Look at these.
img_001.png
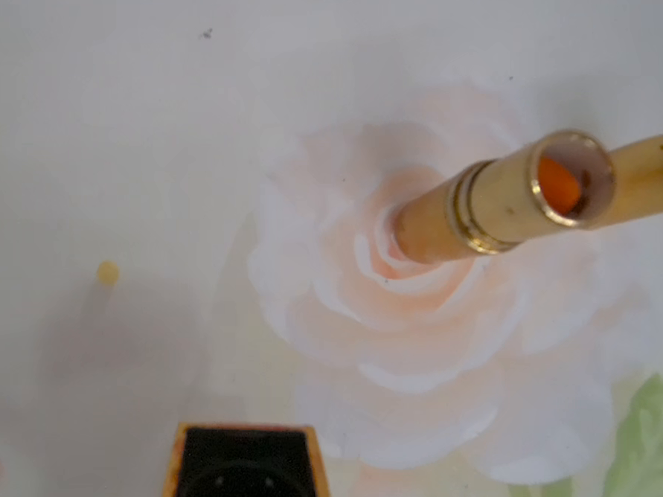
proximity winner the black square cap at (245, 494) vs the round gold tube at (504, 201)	black square cap
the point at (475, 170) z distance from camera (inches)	4.6
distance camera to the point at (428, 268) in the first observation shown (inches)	6.0
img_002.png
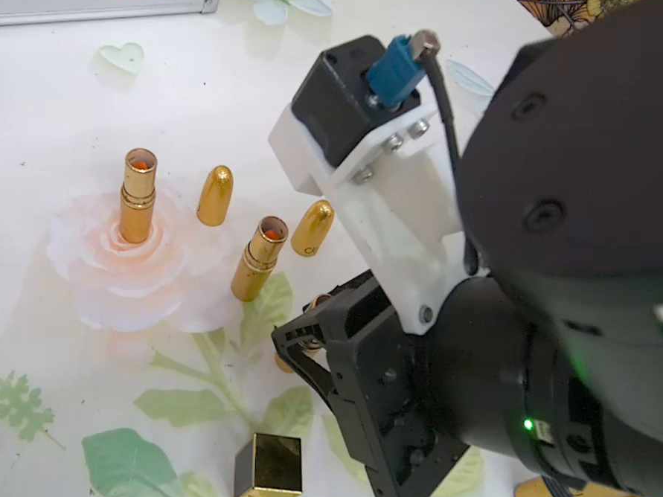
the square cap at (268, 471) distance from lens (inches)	8.6
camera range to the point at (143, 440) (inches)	9.3
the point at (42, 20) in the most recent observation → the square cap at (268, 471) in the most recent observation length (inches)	13.9
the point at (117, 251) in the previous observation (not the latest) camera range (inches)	5.1
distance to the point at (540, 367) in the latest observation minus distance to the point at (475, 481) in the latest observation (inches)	-5.4
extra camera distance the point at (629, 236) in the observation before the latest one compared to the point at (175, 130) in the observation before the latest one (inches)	1.3
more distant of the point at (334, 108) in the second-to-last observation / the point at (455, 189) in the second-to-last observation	point at (334, 108) in the second-to-last observation
